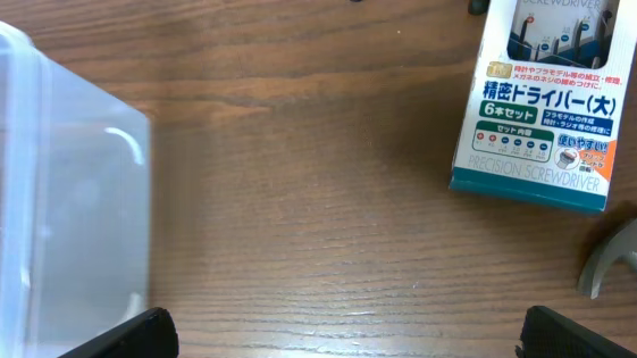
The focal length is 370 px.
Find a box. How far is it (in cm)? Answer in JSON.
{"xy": [538, 140], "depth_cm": 18.9}
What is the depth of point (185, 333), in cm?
24.0
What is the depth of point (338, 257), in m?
0.226
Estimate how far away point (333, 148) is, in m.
0.234
